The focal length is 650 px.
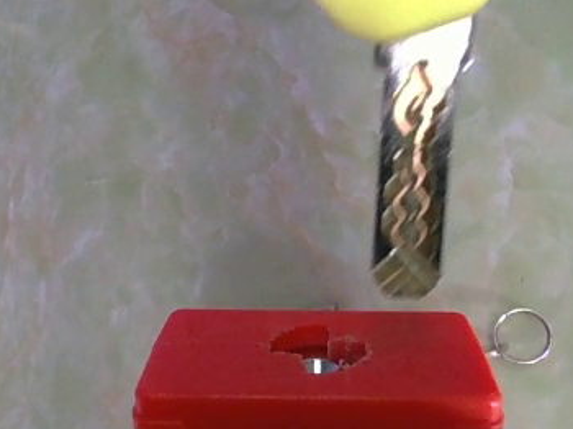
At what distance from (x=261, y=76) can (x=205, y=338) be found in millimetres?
289

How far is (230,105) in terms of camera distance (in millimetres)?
359

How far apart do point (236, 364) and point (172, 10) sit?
360 mm

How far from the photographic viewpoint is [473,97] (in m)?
0.284

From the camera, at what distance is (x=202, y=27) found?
0.381 metres

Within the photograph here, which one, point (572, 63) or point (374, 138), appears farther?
point (374, 138)

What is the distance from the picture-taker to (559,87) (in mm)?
265

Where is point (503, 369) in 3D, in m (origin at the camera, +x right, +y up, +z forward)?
(0.089, -0.063, 0.257)

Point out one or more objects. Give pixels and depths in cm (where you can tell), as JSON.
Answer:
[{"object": "small silvery metal key", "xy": [413, 192]}, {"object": "small red square-bodied plastic padlock", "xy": [318, 403], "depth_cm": 6.3}]

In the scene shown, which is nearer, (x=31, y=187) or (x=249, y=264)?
(x=249, y=264)

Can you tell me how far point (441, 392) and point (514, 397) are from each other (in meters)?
0.211

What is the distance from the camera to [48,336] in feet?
1.339

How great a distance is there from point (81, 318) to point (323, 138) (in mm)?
191

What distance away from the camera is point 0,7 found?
497 mm

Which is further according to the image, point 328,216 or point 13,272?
point 13,272

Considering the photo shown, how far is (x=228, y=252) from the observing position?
34.2 centimetres

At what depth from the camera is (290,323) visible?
0.258 feet

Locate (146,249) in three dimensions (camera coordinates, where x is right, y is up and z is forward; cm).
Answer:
(-8.1, -2.1, 37.5)
